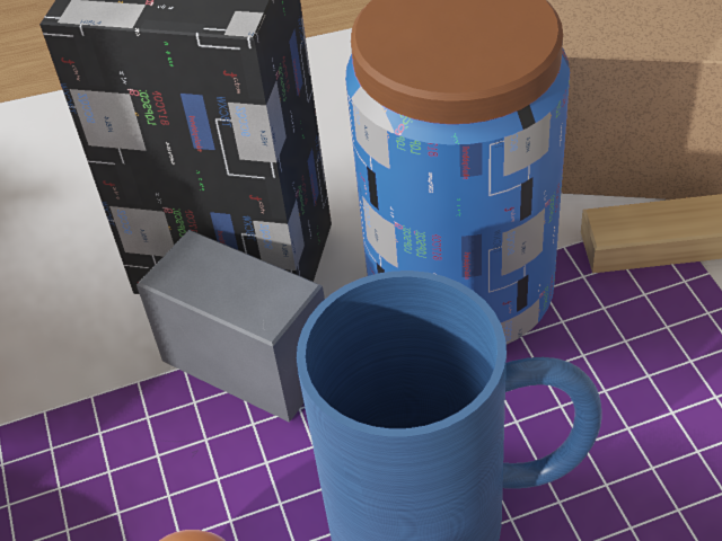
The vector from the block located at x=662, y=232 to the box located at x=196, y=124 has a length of 8.9 inches.
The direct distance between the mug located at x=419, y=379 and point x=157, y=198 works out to 5.8 inches.
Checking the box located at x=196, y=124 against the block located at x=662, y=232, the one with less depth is the box.
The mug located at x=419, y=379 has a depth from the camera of 17.7 inches.
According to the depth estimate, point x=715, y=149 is 21.7 inches from the camera.
